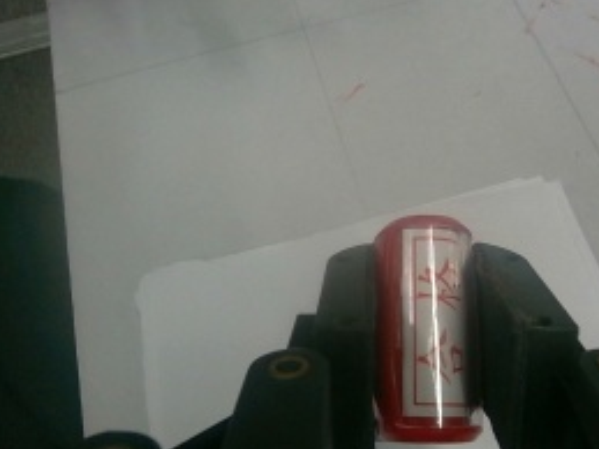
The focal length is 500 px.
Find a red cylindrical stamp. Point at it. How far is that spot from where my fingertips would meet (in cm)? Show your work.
Where the fingertips would meet: pixel (418, 288), depth ≈ 11.2 cm
Red cylindrical stamp: pixel (424, 389), depth ≈ 8.5 cm
Forward = object depth - fingertip depth = 8.5 - 11.2 = -2.7 cm
Right of the fingertips ≈ -0.1 cm
Down from the fingertips ≈ 1.6 cm
Straight-line distance = sqrt(forward^2 + right^2 + down^2) = sqrt((-2.7)^2 + (-0.1)^2 + 1.6^2) = 3.1 cm
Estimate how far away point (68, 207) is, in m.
0.18
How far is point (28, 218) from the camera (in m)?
0.27
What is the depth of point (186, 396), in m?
0.16
